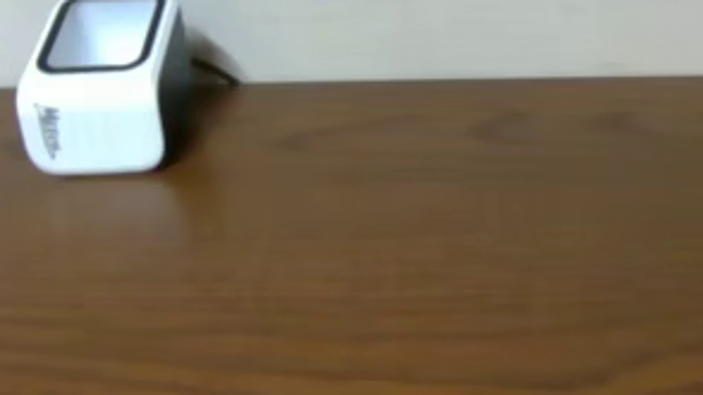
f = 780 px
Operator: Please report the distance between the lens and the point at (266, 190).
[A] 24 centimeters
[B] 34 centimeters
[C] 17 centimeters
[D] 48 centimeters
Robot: [D] 48 centimeters
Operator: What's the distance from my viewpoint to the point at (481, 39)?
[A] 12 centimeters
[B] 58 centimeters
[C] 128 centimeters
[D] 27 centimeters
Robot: [B] 58 centimeters
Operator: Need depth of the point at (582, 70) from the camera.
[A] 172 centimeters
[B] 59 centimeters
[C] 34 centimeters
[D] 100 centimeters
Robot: [B] 59 centimeters
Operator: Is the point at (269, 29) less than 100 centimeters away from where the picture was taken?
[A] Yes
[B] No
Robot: [A] Yes
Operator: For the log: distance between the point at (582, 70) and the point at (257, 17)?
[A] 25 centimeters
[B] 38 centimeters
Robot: [A] 25 centimeters
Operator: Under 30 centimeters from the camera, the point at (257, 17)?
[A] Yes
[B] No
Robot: [B] No
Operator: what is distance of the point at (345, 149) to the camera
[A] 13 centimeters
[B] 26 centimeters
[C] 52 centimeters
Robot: [C] 52 centimeters
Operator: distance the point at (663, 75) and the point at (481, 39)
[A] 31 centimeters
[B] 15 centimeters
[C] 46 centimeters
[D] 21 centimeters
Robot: [B] 15 centimeters
